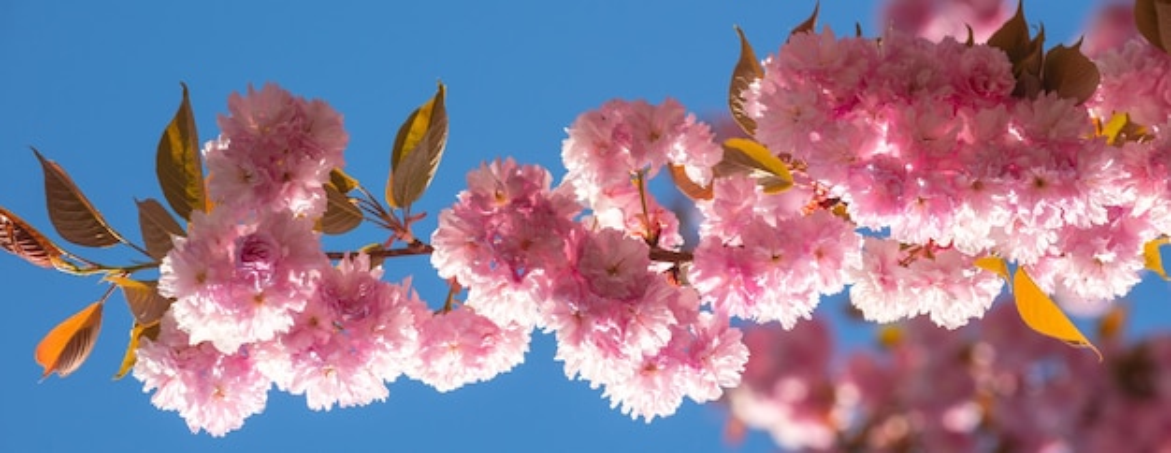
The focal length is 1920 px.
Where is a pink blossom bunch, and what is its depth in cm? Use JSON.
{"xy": [953, 173], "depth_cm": 61.5}
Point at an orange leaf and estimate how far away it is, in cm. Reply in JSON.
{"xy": [1046, 313], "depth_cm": 65.4}
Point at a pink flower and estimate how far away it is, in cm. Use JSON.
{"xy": [240, 277], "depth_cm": 61.7}
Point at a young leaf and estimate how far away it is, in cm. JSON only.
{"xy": [182, 163], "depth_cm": 66.0}
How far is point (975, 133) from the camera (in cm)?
61.9
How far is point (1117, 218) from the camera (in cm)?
65.6
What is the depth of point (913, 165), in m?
0.617
